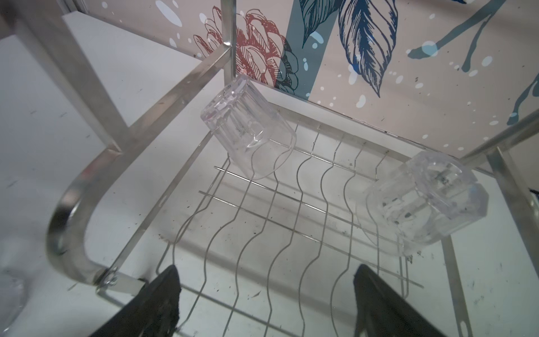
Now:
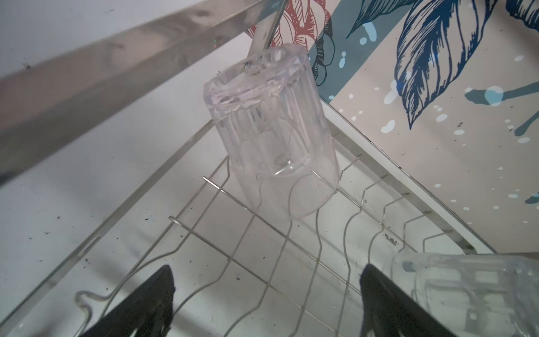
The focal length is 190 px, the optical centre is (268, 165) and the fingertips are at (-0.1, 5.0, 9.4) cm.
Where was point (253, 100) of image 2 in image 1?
[225, 110]
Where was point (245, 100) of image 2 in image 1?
[221, 112]
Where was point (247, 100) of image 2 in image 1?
[222, 111]
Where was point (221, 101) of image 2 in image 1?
[209, 117]
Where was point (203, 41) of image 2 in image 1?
[194, 89]
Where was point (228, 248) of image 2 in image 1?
[237, 202]
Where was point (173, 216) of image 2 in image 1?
[201, 191]
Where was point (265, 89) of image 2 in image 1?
[229, 100]
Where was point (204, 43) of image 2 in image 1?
[194, 90]
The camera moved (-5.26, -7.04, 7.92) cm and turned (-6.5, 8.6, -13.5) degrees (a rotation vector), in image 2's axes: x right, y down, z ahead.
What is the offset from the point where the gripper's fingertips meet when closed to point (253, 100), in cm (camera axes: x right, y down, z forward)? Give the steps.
Same point in image 1: (225, 110)
Lens distortion: small, but non-square pixels can throw off triangulation
Estimated depth: about 9.6 cm
Right of the camera: about -0.8 cm
Down from the camera: about -3.1 cm
Offset = (right, down, depth) - fingertips = (-0.8, -3.1, 9.6) - (-0.1, 5.0, 9.4) = (-0.7, -8.1, 0.2) cm
Is that point where the fingertips would close? no
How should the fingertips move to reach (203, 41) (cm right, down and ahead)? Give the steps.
Same point in image 1: (194, 89)
Lens distortion: small, but non-square pixels can throw off triangulation
Estimated depth: about 7.8 cm
Right of the camera: about -2.7 cm
Down from the camera: about -4.8 cm
Offset = (right, down, depth) - fingertips = (-2.7, -4.8, 7.8) - (-0.1, 5.0, 9.4) = (-2.6, -9.8, -1.6) cm
Is that point where the fingertips would close? no
